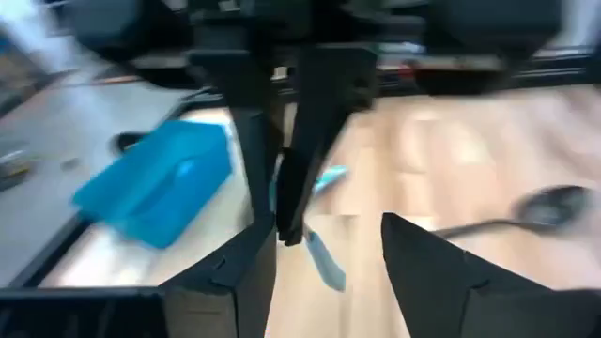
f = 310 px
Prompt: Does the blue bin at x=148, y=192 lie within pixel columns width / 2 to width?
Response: no

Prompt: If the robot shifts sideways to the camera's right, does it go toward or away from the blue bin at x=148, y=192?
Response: away from

